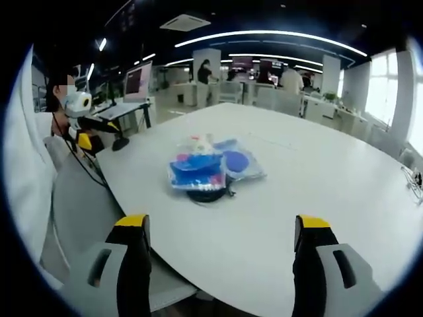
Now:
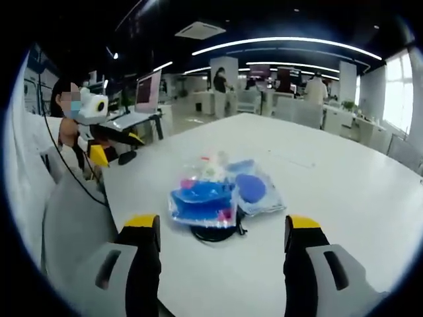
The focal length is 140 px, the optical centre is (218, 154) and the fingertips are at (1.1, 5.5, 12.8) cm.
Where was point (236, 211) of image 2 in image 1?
[225, 176]
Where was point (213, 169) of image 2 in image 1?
[203, 145]
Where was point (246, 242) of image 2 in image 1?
[235, 202]
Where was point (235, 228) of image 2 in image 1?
[225, 190]
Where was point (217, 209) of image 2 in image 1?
[209, 175]
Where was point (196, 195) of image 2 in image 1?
[191, 164]
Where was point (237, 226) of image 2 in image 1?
[227, 188]
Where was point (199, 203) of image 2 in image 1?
[195, 170]
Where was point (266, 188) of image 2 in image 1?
[249, 161]
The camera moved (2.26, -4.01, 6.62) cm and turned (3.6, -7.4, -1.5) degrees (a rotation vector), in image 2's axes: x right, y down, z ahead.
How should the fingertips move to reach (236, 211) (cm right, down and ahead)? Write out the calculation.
In image 1: (225, 176)
Lens distortion: too large to triangulate
Depth by eye ≈ 26.9 cm
Right of the camera ≈ 3.7 cm
Down from the camera ≈ 11.6 cm
Offset = (right, down, depth) - fingertips = (3.7, 11.6, 26.9) - (1.1, 5.5, 12.8) = (2.6, 6.1, 14.1) cm
Between the fingers? no
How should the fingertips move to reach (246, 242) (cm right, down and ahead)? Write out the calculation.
In image 1: (235, 202)
Lens distortion: too large to triangulate
Depth by eye ≈ 23.3 cm
Right of the camera ≈ 5.6 cm
Down from the camera ≈ 17.3 cm
Offset = (right, down, depth) - fingertips = (5.6, 17.3, 23.3) - (1.1, 5.5, 12.8) = (4.5, 11.8, 10.5) cm
Between the fingers? no
